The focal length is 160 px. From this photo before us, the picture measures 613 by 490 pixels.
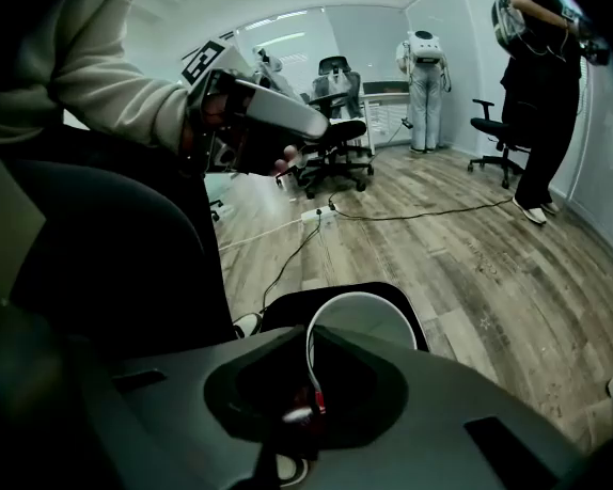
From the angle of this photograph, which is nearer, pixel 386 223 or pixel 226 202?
pixel 386 223

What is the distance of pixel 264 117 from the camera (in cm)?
11.7

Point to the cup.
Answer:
[366,320]

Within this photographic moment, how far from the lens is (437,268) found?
0.47m

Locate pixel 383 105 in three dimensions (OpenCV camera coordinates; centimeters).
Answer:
(108.1, -197.5, 174.1)

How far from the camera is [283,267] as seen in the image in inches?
26.88

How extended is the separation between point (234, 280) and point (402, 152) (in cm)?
225.9

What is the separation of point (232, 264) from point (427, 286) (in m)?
0.85

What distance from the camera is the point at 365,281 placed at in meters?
0.52

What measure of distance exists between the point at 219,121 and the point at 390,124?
2777 mm

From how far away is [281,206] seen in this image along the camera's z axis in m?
1.19

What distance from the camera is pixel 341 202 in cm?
100.2

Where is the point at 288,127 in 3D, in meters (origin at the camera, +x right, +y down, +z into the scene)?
(-0.015, -0.100, 0.121)

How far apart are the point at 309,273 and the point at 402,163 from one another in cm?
147.6

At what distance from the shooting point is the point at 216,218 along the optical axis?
54.43 inches

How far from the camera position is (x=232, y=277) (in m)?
0.72

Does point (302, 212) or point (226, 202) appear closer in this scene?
point (302, 212)
